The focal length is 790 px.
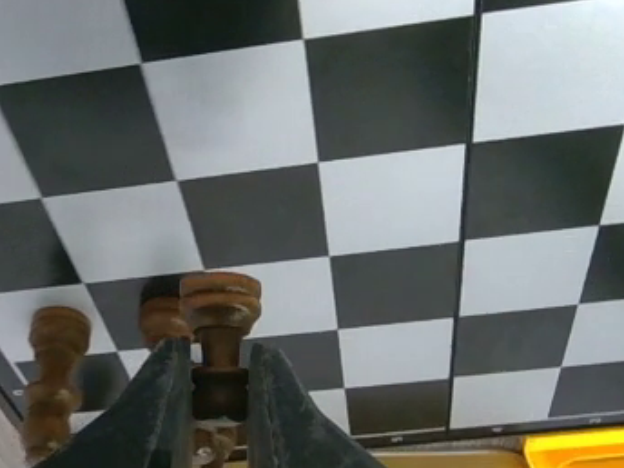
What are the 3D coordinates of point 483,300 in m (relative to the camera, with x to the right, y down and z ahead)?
(0.045, 0.018, 0.215)

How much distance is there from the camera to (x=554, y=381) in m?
0.249

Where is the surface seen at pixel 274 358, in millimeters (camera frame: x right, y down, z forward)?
(-6, 20, 127)

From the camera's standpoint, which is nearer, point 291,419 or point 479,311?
point 291,419

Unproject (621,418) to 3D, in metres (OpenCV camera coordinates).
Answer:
(0.102, 0.061, 0.270)

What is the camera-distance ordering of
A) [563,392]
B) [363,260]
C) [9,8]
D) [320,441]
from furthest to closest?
[563,392], [363,260], [9,8], [320,441]

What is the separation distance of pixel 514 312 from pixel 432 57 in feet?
0.297

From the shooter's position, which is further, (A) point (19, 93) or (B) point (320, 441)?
(A) point (19, 93)

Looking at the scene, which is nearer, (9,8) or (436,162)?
(9,8)

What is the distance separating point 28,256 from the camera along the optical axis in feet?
0.620

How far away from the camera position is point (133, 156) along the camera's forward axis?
168 millimetres

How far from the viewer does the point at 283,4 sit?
0.474 feet

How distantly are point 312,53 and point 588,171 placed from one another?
0.071 m

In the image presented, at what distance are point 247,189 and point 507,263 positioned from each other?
71 mm

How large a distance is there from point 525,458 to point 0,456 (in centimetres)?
20.2

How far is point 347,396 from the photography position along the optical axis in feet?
0.812

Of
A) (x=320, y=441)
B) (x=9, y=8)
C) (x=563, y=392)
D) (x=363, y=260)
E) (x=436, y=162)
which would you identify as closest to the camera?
(x=320, y=441)

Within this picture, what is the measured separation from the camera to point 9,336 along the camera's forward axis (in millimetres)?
213

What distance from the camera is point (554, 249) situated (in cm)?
20.1

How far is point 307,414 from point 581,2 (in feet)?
0.313

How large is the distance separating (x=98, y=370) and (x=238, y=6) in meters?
0.128

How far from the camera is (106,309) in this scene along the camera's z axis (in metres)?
0.207

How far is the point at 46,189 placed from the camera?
173 millimetres
